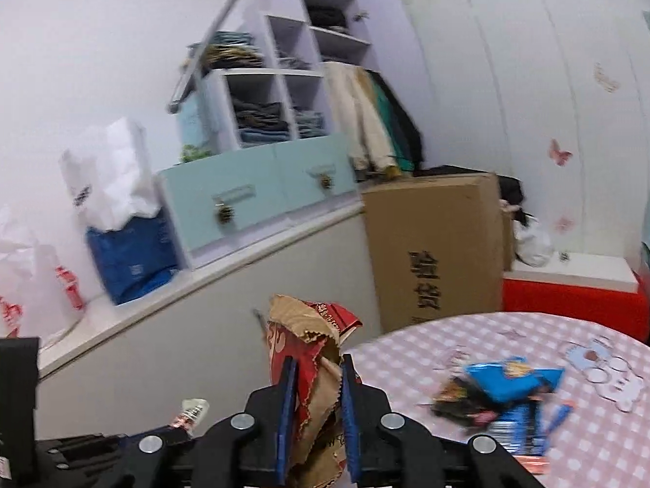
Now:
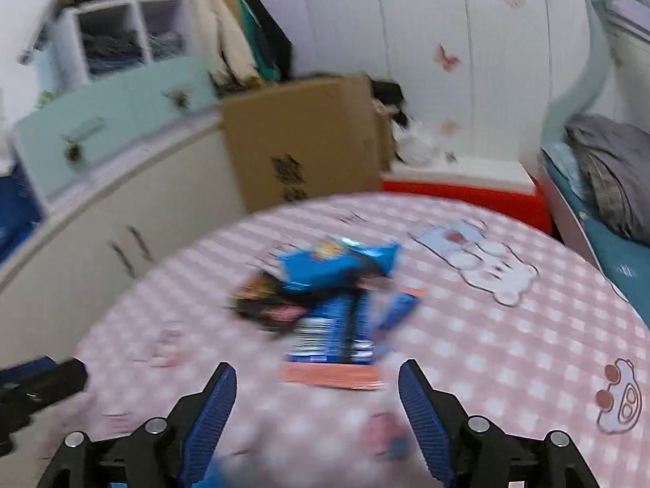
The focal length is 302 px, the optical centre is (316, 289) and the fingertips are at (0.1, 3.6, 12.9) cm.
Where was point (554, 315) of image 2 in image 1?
out of view
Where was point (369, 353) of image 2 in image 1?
[541, 448]
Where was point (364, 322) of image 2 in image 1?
[539, 426]
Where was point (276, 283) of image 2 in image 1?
[468, 390]
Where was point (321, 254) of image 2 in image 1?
[512, 373]
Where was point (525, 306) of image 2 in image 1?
[636, 412]
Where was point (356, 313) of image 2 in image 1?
[534, 419]
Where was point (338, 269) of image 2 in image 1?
[524, 386]
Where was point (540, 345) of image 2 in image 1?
[643, 441]
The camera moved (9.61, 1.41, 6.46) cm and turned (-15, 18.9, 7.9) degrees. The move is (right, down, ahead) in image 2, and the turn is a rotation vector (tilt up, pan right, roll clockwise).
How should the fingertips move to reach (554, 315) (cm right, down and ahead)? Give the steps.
In image 1: out of view, so can't triangulate
Depth by eye ≈ 18.3 cm
Right of the camera ≈ 18.7 cm
Down from the camera ≈ 2.1 cm
Offset = (right, down, depth) − fingertips = (18.7, 2.1, 18.3) − (0.1, 3.6, 12.9) = (18.6, -1.5, 5.4) cm
Would the fingertips close on that exact spot? no
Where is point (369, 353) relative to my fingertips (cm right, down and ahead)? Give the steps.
In image 1: (541, 448)
Lens distortion: too large to triangulate
Depth by eye ≈ 18.8 cm
Right of the camera ≈ 3.4 cm
Down from the camera ≈ 4.1 cm
Offset = (right, down, depth) − fingertips = (3.4, 4.1, 18.8) − (0.1, 3.6, 12.9) = (3.3, 0.5, 5.9) cm
Would the fingertips close on that exact spot? no
